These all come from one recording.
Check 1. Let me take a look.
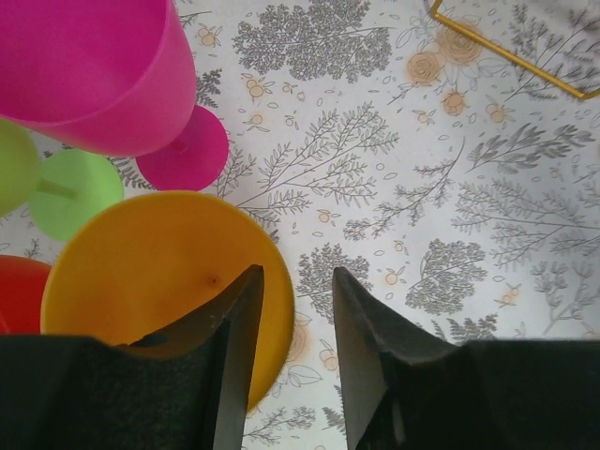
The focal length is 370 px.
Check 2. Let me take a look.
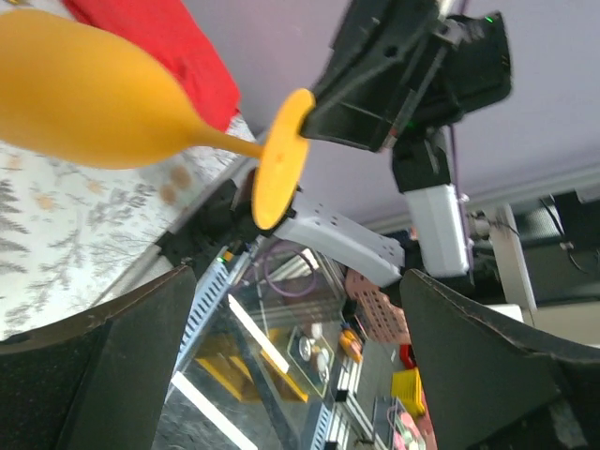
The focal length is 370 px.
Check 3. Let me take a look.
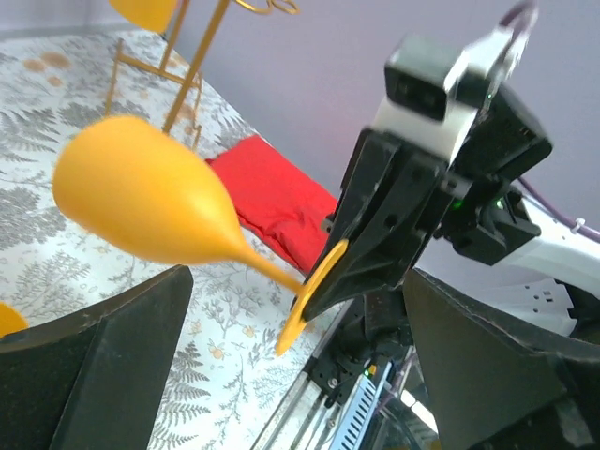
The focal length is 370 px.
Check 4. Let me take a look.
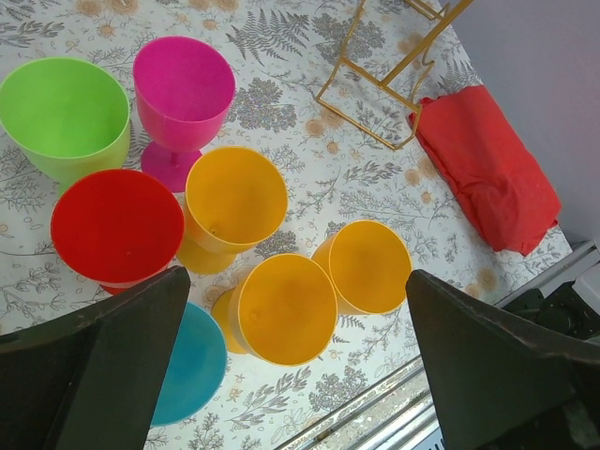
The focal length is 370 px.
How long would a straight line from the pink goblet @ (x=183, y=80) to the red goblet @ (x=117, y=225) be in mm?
roughly 154 mm
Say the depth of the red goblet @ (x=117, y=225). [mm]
roughly 294 mm
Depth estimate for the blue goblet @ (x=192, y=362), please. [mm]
roughly 268 mm
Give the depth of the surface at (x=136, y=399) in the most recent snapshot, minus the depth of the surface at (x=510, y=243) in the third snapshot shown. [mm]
-232 mm
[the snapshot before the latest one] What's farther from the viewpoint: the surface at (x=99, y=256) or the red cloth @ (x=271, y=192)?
the red cloth @ (x=271, y=192)
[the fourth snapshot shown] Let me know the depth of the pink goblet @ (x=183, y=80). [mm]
roughly 347 mm
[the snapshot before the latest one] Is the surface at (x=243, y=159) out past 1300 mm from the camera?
no
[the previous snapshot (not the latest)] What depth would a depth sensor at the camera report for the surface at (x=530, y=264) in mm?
roughly 368 mm
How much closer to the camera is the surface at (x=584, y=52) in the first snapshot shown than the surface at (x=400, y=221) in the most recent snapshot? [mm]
238 mm
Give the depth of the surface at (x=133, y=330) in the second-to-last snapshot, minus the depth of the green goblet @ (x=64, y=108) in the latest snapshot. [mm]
-204 mm
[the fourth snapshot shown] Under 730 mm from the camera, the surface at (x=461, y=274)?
yes
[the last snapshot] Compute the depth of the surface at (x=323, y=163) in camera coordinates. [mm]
roughly 528 mm
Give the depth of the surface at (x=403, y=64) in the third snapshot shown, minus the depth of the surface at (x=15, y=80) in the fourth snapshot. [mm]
-52 mm
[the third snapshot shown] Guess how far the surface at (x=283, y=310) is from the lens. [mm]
roughly 581 mm
